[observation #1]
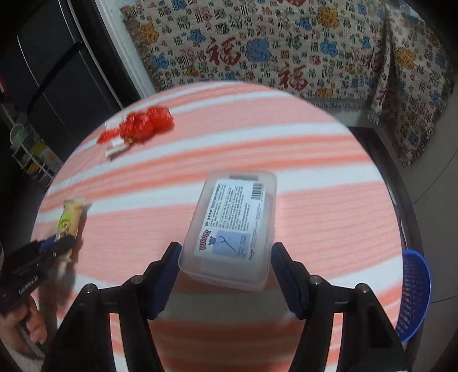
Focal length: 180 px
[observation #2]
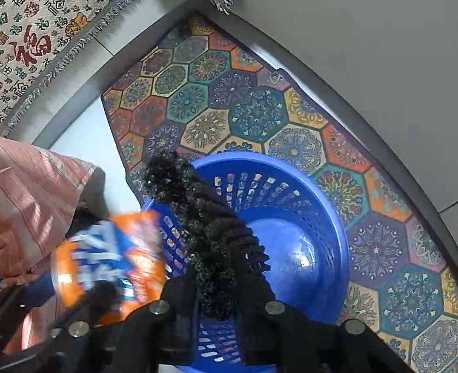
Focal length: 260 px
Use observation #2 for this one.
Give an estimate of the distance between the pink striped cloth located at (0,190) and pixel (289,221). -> 46.9 cm
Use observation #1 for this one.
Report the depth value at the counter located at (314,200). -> 15.9 cm
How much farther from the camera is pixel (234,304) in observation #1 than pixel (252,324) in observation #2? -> 5.2 cm
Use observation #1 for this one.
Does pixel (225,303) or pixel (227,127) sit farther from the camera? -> Pixel (227,127)
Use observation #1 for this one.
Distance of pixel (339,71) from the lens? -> 43.4 cm
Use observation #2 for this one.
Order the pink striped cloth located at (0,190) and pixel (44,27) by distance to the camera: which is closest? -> The pink striped cloth located at (0,190)
